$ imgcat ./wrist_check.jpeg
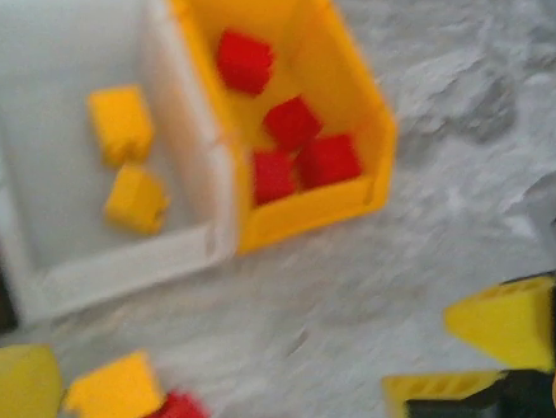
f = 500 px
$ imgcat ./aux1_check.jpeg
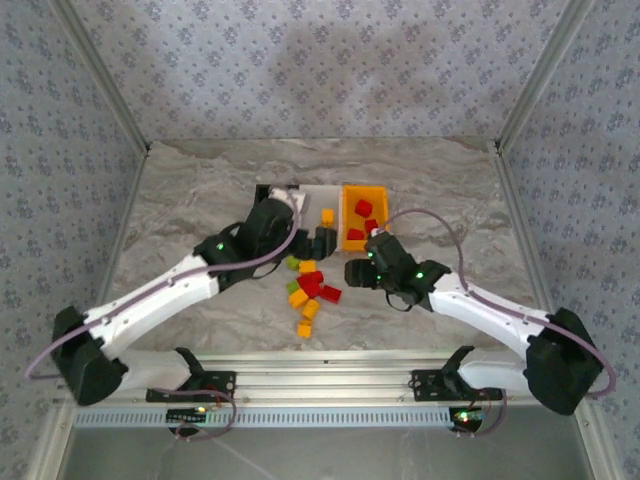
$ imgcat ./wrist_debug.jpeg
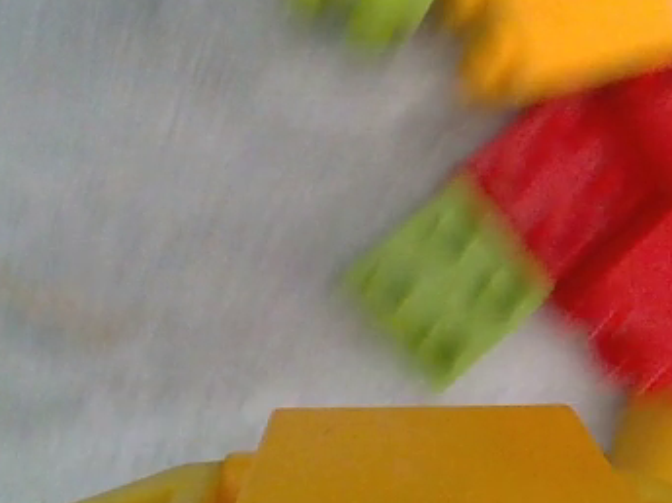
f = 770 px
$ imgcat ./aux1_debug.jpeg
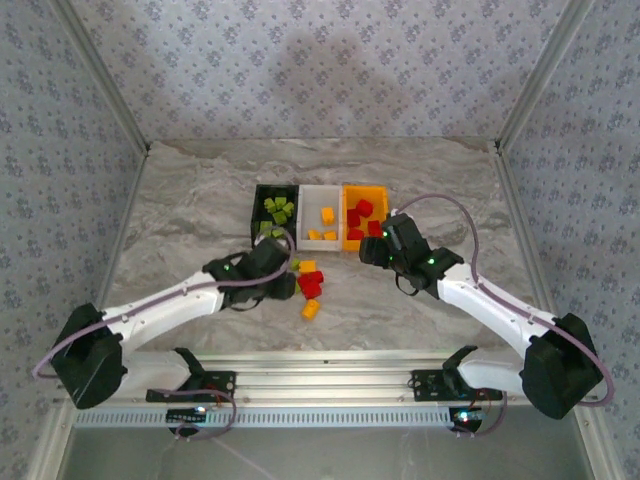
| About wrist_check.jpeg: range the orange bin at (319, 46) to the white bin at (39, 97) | 0.200 metres |
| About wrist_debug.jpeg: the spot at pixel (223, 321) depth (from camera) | 0.171 metres |
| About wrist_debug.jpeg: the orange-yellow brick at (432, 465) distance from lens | 0.078 metres |
